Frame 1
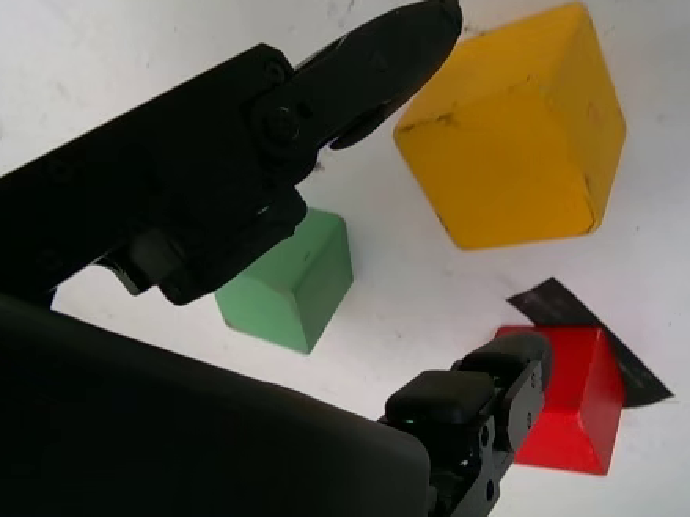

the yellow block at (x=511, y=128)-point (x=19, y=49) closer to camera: the yellow block at (x=511, y=128)
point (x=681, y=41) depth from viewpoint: 16.8 cm
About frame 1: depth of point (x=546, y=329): 27.4 cm
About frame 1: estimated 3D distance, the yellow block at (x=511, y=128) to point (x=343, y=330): 22.3 cm
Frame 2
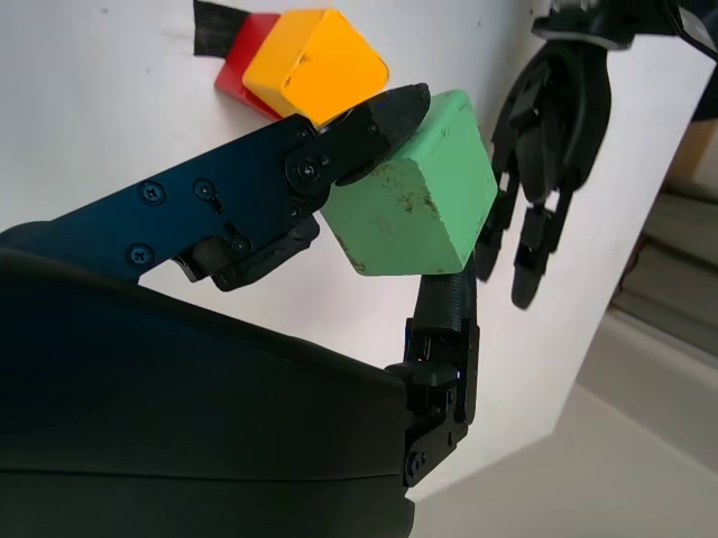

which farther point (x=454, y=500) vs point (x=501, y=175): point (x=454, y=500)
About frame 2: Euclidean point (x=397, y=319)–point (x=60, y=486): 44.4 cm
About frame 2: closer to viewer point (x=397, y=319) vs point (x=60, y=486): point (x=60, y=486)
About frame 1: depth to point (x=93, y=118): 31.6 cm
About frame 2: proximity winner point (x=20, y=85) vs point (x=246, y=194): point (x=246, y=194)
